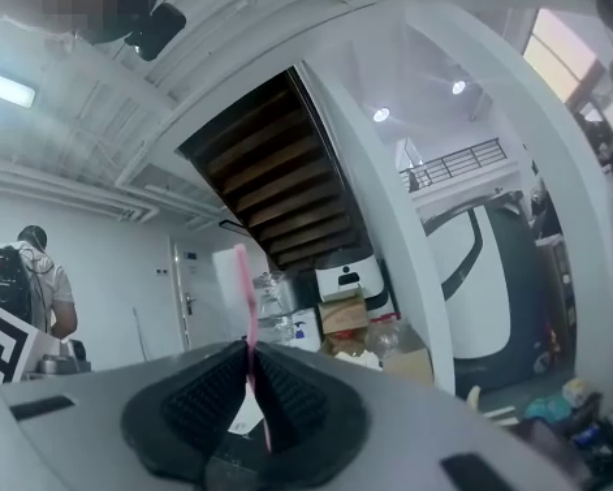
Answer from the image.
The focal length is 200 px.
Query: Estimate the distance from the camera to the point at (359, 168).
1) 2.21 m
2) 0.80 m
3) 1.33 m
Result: 3) 1.33 m
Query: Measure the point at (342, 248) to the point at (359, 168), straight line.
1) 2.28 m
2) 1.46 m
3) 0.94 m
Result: 2) 1.46 m
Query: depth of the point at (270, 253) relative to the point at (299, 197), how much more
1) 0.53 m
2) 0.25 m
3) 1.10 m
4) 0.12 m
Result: 1) 0.53 m
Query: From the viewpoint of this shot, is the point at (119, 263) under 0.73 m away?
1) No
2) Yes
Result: 1) No
